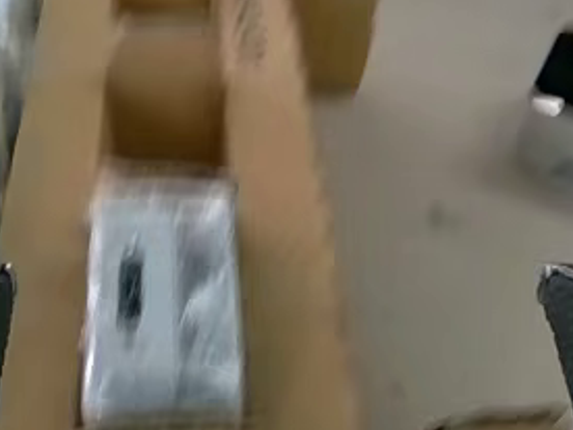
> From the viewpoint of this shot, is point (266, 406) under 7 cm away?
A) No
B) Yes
A
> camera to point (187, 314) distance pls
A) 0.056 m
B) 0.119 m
B
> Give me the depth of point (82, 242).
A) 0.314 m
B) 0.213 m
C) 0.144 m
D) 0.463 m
C
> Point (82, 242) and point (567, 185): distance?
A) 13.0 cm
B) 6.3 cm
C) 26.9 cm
A
